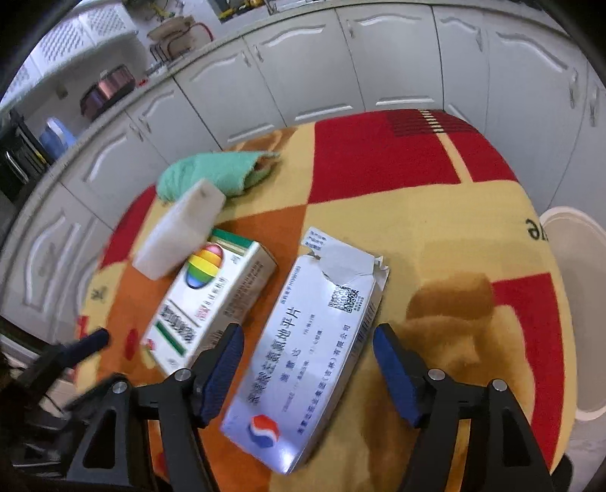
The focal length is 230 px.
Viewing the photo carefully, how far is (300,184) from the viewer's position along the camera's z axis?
7.53 inches

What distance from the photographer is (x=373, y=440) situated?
3.48 inches

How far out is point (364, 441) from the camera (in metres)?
0.090

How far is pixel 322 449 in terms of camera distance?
3.67 inches

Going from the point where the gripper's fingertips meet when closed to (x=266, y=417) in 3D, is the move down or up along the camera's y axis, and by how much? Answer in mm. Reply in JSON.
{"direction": "down", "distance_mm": 34}

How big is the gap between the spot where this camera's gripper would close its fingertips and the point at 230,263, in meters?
0.060

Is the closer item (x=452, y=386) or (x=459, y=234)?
(x=452, y=386)

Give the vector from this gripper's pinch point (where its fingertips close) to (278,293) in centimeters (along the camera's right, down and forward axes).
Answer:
(-1.7, -2.1, 1.7)

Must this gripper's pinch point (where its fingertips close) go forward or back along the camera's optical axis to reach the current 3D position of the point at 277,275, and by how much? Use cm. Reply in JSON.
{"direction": "forward", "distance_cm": 2.5}

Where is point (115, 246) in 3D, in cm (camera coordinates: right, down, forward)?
(-31.0, -3.6, 29.1)

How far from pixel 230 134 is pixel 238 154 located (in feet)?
4.284

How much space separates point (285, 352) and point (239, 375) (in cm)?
4.2

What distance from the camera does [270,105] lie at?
3.414ft

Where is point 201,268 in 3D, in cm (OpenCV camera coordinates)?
(-6.7, -0.1, 14.1)

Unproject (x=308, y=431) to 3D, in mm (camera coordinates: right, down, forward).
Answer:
(2, 72, 85)

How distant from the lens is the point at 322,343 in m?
0.104

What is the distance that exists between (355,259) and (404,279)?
3.3cm

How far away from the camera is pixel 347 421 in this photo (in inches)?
3.84

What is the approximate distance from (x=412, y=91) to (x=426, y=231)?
1.270 metres

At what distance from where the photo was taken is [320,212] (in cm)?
16.8

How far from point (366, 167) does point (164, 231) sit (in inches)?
6.49

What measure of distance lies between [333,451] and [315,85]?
1327 mm

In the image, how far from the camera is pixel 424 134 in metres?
0.179

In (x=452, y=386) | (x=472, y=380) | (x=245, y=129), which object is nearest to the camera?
(x=452, y=386)

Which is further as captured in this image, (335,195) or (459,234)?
(335,195)

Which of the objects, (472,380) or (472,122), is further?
(472,122)

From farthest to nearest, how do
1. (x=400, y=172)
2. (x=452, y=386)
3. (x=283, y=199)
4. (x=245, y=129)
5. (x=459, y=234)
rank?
(x=245, y=129) → (x=283, y=199) → (x=400, y=172) → (x=459, y=234) → (x=452, y=386)
